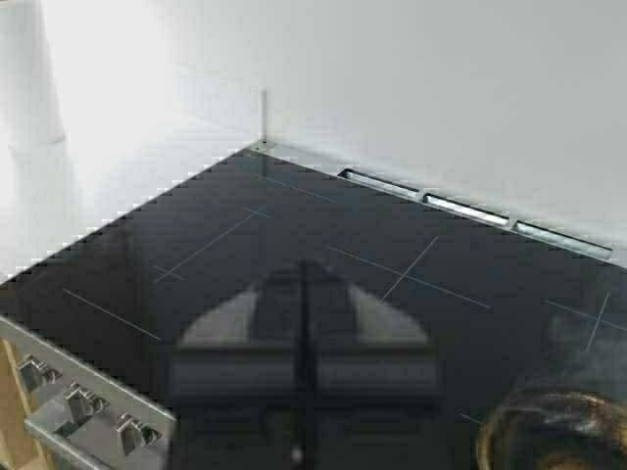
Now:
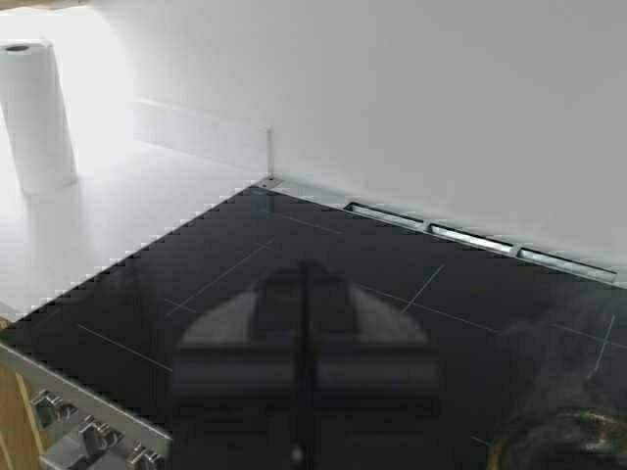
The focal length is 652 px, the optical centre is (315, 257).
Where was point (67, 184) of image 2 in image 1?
[52, 141]
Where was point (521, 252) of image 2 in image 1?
[517, 225]
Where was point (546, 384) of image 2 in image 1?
[538, 362]
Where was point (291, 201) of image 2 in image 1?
[285, 165]
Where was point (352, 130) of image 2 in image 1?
[349, 95]
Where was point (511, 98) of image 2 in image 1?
[515, 67]
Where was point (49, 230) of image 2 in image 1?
[35, 189]
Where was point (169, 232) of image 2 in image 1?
[162, 193]
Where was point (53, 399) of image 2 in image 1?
[38, 364]
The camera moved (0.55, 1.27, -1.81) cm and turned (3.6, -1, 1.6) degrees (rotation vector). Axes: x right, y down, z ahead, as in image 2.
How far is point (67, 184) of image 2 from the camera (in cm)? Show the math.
Same point in image 1: (52, 141)
Lens distortion: small
Corrected for the turn = (52, 141) rotated by (-3.6, 1, -1.6) degrees = (65, 191)
Shift in y = 191 - 184 = 7 px, too small to triangulate
Estimated depth ~ 115.3 cm
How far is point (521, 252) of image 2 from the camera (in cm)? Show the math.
Same point in image 1: (517, 225)
Lens distortion: small
Corrected for the turn = (517, 225) rotated by (-3.6, 1, -1.6) degrees = (529, 260)
Shift in x = 529 - 521 = 8 px, too small to triangulate
Estimated depth ~ 97.2 cm
